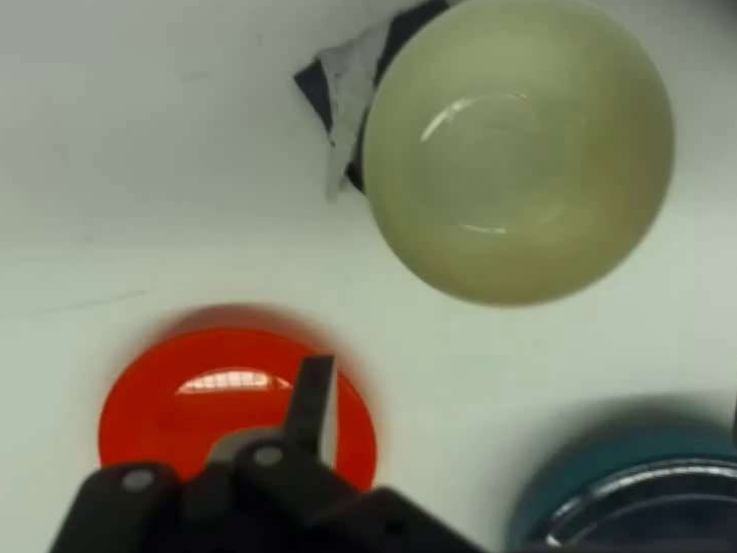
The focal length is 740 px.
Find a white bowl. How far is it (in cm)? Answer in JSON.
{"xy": [517, 150], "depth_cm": 22.2}
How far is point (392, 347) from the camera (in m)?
0.257
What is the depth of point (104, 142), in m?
0.238
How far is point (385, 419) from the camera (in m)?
0.266
